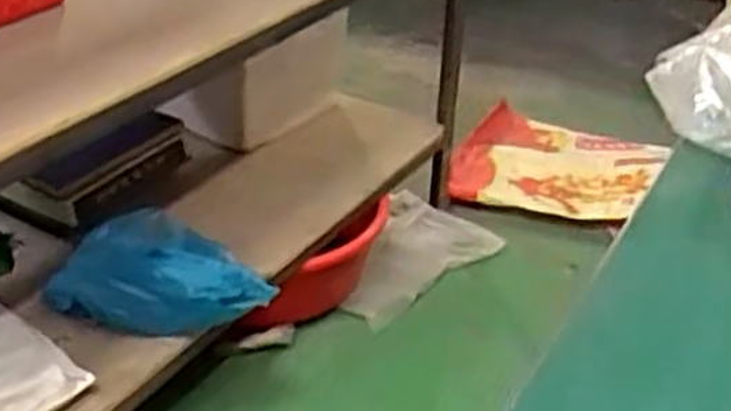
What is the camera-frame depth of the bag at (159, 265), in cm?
131.8
